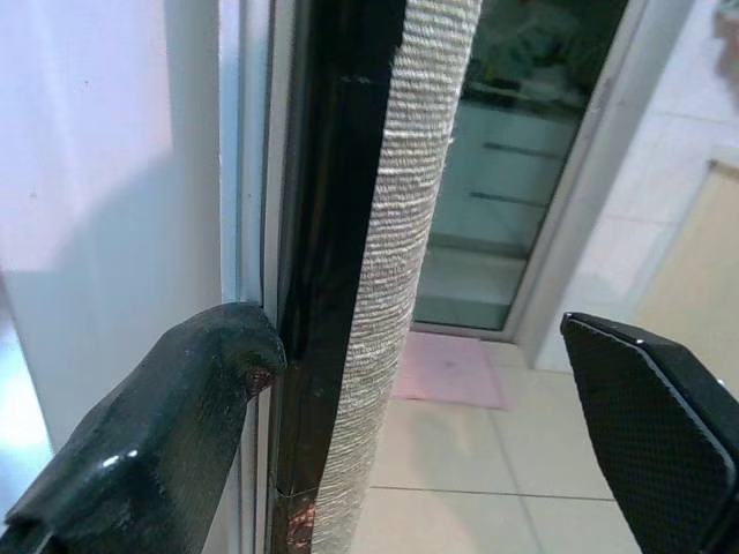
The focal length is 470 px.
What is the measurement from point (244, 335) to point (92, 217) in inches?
1.86

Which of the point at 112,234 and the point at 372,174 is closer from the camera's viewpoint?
the point at 372,174

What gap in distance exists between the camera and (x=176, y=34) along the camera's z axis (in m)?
0.082

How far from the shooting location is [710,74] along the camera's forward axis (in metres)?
1.002

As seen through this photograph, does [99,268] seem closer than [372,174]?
No

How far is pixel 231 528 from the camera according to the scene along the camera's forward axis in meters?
0.122

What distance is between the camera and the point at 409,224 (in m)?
0.084

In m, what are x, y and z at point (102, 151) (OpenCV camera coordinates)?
(-0.055, -0.026, 0.095)

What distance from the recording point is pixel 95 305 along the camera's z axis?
0.110 metres

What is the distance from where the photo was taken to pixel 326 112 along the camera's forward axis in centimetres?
7.0

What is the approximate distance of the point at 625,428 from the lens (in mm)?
80

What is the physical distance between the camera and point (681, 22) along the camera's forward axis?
0.965 metres

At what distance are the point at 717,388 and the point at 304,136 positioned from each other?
0.073 metres

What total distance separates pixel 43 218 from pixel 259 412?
0.062 m

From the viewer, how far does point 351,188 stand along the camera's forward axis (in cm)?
7.4

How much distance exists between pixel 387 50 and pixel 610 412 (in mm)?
71

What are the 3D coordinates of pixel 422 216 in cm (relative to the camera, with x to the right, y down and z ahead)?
(0.9, -1.1, 8.5)

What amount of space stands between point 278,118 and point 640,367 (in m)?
0.071

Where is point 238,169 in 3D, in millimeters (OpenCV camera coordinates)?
(-24, -20, 84)

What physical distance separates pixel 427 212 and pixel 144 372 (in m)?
0.053
